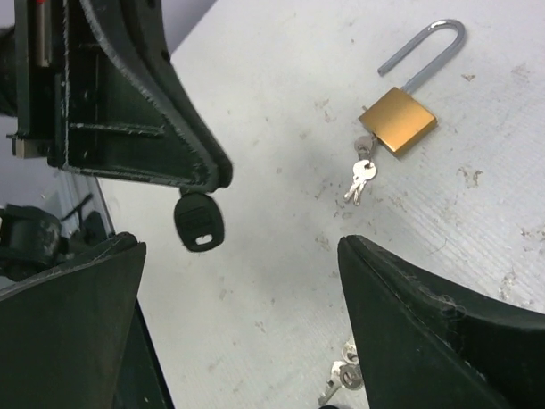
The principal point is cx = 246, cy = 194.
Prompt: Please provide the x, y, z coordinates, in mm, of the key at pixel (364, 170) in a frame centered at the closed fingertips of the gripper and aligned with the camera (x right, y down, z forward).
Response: [113, -41, 213]

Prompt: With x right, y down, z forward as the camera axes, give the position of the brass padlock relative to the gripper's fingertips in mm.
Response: [139, -85, 197]

